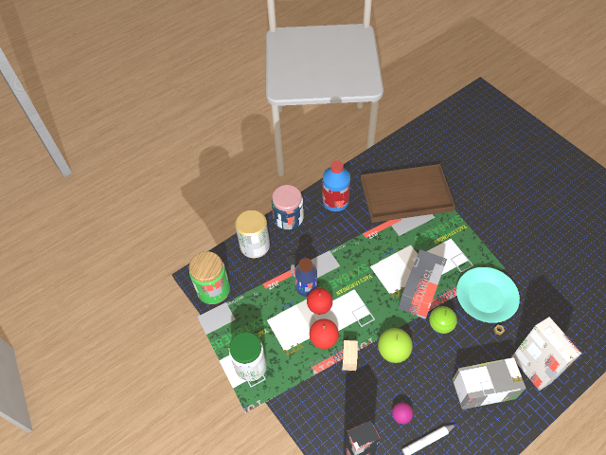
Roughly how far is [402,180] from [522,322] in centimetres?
46.9

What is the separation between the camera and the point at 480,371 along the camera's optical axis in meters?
1.207

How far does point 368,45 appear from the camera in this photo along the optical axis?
233.6cm

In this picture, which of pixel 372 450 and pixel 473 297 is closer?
pixel 372 450

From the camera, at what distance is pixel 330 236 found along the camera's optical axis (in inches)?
58.28

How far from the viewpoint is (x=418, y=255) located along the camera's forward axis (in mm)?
1356

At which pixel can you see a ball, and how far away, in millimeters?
(402, 412), 1198 millimeters

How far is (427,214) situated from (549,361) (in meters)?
0.482

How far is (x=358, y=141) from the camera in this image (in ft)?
8.755

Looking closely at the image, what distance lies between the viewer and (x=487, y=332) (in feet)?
4.371

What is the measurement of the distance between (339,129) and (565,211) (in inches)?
54.02

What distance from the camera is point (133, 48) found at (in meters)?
3.046

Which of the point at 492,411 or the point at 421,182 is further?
the point at 421,182

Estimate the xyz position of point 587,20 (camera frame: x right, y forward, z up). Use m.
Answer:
(1.485, 3.077, 1.080)

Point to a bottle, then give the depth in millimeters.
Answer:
(336,187), 1434 millimeters

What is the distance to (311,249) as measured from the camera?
1461 mm

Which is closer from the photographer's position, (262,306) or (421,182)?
(262,306)

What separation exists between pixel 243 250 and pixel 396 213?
40.0cm

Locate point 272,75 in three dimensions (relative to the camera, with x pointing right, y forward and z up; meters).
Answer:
(-0.118, 2.257, 0.582)
